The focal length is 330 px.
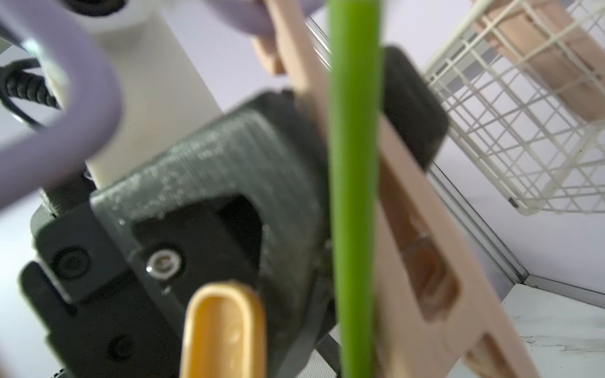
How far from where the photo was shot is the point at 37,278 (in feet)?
0.308

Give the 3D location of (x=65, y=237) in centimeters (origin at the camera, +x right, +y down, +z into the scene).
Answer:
(-5.6, 1.1, 9.3)

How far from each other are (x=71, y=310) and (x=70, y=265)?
12mm

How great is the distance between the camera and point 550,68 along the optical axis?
0.083 meters

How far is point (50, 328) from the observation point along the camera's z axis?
0.307 ft

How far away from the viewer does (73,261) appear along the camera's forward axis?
0.093m

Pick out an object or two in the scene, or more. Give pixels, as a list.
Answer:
- beige clothespin (410, 257)

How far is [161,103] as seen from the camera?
12.0 cm

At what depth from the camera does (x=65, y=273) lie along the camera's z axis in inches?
3.63

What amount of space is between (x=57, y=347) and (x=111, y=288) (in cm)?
1.7

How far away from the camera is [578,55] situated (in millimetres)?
75

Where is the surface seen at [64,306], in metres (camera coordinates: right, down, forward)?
(-0.057, 0.027, 0.095)

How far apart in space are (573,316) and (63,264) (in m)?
0.596

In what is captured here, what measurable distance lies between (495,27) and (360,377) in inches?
3.63

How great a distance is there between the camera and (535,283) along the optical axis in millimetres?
555
